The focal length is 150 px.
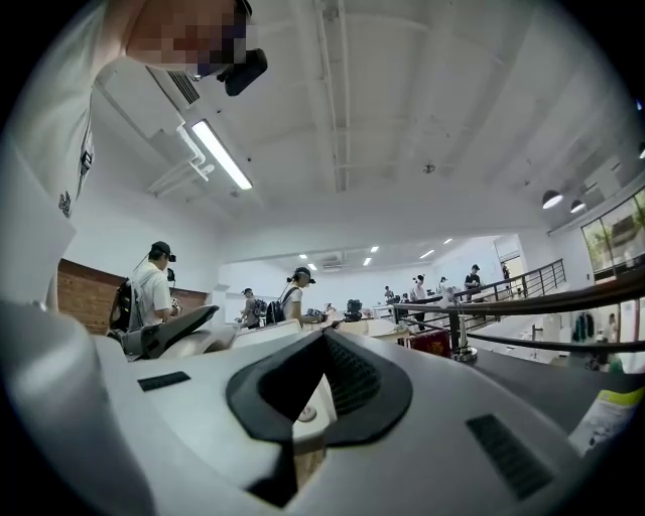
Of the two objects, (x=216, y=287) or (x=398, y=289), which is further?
(x=398, y=289)

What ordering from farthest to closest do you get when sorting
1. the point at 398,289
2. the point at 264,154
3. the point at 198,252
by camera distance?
the point at 398,289 → the point at 198,252 → the point at 264,154

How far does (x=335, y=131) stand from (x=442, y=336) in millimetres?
2536

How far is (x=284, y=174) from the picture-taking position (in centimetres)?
259.4

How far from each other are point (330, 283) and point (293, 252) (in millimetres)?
2899

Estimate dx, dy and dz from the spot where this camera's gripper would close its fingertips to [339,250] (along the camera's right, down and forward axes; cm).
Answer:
(28.4, -15.9, 278.3)

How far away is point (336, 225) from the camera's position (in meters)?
2.940

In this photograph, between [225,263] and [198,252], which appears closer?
[198,252]

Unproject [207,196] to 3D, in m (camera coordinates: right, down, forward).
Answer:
(-2.131, -1.088, 2.248)

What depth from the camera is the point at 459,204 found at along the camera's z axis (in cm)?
273.1

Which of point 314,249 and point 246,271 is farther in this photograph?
point 246,271

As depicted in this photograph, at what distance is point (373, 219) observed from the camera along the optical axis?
2892 mm

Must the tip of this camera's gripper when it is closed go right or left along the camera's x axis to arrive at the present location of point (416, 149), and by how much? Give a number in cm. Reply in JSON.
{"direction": "right", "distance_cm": 172.9}

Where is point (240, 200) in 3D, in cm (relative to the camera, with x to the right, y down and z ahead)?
(-184.9, -122.8, 297.5)

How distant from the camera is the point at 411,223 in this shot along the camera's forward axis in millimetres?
2794

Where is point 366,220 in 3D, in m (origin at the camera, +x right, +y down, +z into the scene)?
(0.823, -0.708, 2.902)

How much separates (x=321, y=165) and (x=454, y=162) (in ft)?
9.519

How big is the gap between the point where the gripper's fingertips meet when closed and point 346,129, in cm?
255.4

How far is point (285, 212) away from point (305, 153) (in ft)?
4.246

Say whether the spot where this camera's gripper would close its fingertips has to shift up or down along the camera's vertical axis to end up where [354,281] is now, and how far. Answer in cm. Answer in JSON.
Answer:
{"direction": "down", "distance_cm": 88.8}

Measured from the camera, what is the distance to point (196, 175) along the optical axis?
5.182 ft

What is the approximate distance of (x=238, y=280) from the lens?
373.2 centimetres

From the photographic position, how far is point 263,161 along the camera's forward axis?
88.09 inches

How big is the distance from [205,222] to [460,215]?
565.4 centimetres

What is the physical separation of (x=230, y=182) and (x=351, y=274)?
4.612m

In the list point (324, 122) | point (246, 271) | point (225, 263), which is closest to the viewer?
point (324, 122)

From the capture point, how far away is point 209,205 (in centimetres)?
270.3
